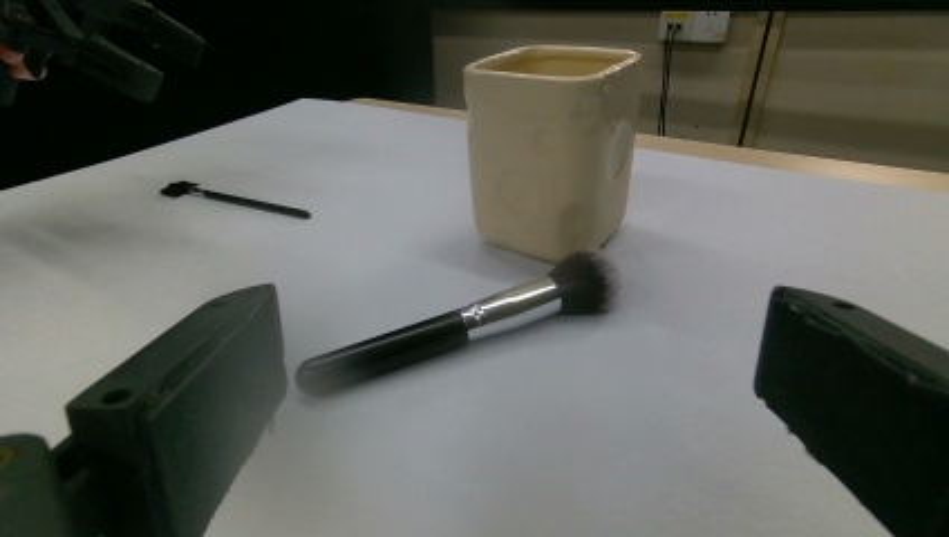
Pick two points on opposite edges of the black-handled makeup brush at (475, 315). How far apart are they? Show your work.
Actual size ≈ 15.6 cm
Edges: (299, 367), (615, 274)
Size in pixels = sqrt((615 - 299)^2 + (367 - 274)^2) = 329 px
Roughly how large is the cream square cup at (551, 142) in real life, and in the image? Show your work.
Actual size ≈ 13.6 cm
Edges: (551, 45), (551, 260)
Size in pixels = 260 - 45 = 215 px
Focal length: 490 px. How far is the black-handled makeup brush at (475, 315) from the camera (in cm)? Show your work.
Depth = focal length * actual size / size in pixels = 490 * 15.6 / 329 = 23.2 cm
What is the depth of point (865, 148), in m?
1.22
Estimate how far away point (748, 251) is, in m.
0.29
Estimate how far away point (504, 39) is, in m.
1.56
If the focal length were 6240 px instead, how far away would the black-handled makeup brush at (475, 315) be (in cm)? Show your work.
Depth = focal length * actual size / size in pixels = 6240 * 15.6 / 329 = 295.9 cm
